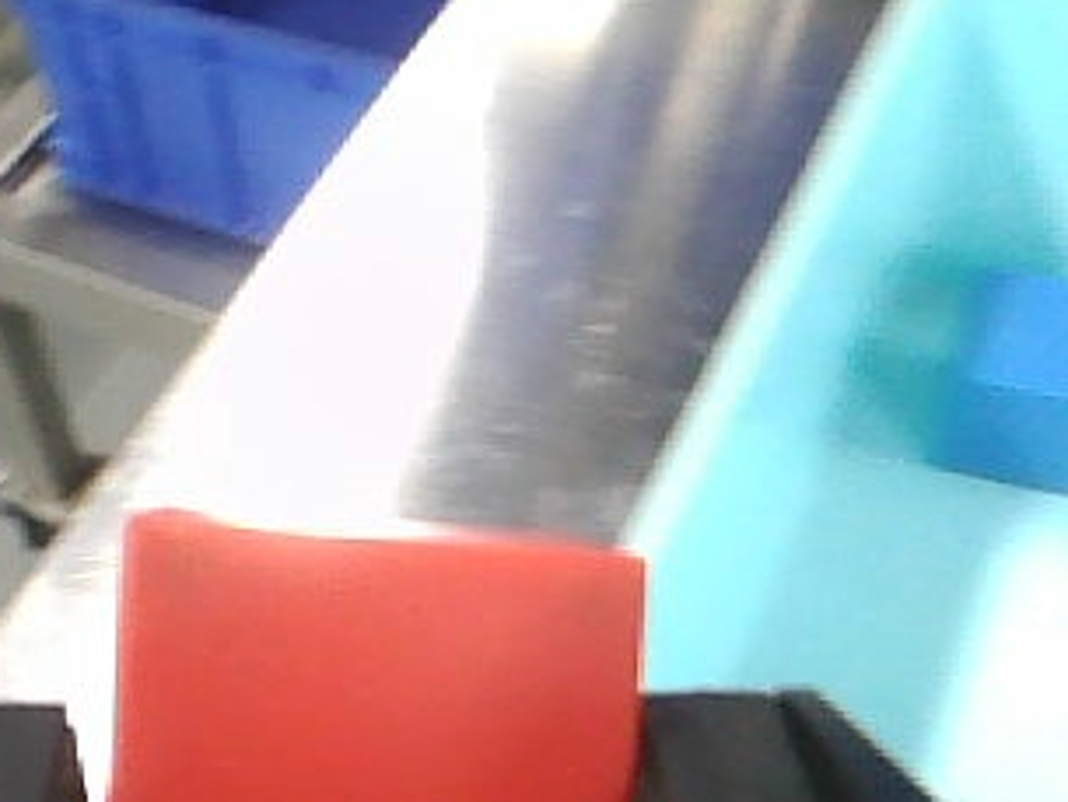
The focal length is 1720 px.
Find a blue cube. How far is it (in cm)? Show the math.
Location: (1031, 418)
Edge pixels: (1015, 481), (1061, 280)
Apparent size = √((1061 − 1015)² + (481 − 280)²) = 206 px
Physical size ≈ 4.8 cm
Depth = focal length × physical size ÷ apparent size = 1720 × 4.8 ÷ 206 = 40.1 cm
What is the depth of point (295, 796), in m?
0.111
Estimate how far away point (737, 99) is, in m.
0.512
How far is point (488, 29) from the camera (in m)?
0.544
